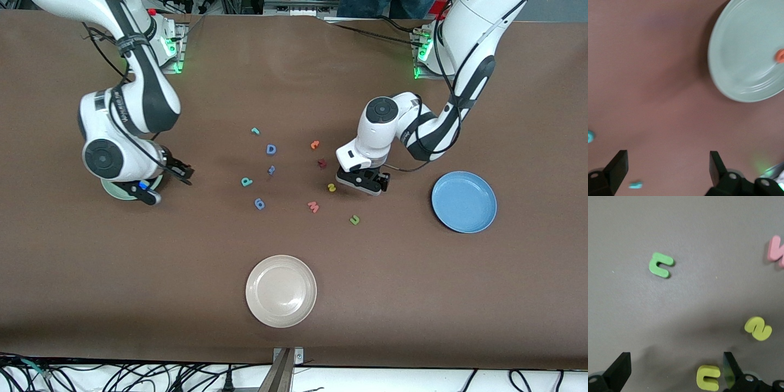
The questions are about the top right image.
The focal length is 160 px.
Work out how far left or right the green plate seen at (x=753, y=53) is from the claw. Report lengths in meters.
0.141 m to the right
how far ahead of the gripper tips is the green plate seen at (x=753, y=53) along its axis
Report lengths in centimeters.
13.0 cm
